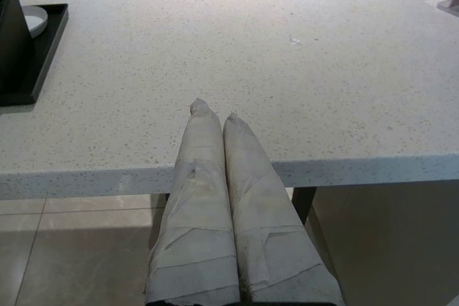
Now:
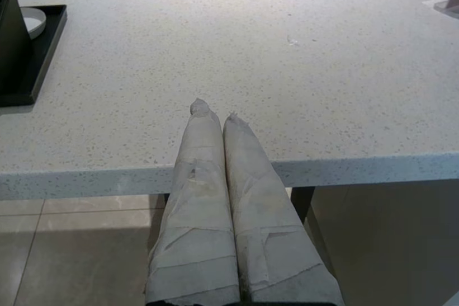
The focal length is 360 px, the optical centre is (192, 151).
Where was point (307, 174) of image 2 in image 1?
[309, 174]
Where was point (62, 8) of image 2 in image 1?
[64, 7]
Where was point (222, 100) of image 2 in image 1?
[224, 99]
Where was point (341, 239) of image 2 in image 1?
[343, 239]
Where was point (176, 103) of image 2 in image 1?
[177, 102]
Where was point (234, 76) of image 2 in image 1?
[236, 76]
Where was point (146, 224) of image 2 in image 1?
[148, 223]
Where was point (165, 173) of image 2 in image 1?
[166, 172]
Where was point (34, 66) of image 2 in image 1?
[35, 65]
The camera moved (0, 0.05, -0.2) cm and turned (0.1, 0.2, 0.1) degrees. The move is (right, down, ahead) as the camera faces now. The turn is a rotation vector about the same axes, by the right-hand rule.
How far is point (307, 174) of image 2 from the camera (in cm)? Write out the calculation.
Same point in image 1: (309, 174)
Lens distortion: small
With the camera's turn undone = (309, 174) rotated by (-0.1, -0.2, -0.1) degrees = (308, 174)
Shift in x = 308 - 307 = 1 px, too small to triangulate
Depth: about 34.1 cm
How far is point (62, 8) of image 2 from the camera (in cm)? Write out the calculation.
Same point in image 1: (64, 7)
Lens distortion: small
With the camera's turn undone = (64, 7) rotated by (-0.1, -0.2, -0.1) degrees = (62, 8)
Shift in x = 62 - 62 = 0 px, too small to triangulate
Depth: about 50.2 cm
